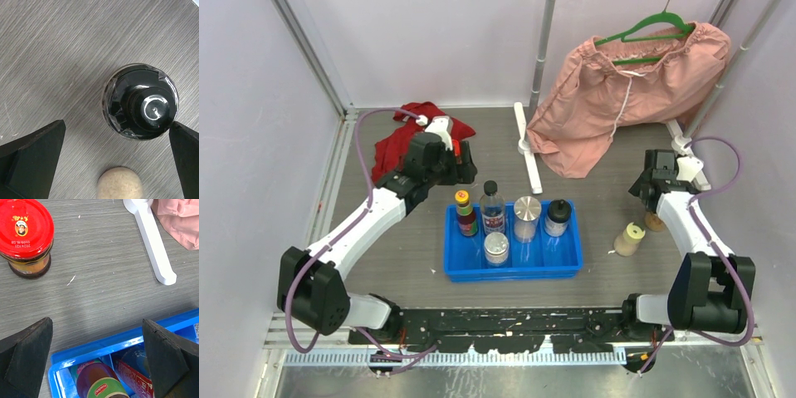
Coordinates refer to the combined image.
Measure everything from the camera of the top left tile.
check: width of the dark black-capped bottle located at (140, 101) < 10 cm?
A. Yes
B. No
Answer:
A. Yes
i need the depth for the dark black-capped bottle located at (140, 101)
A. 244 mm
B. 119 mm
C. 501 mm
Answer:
B. 119 mm
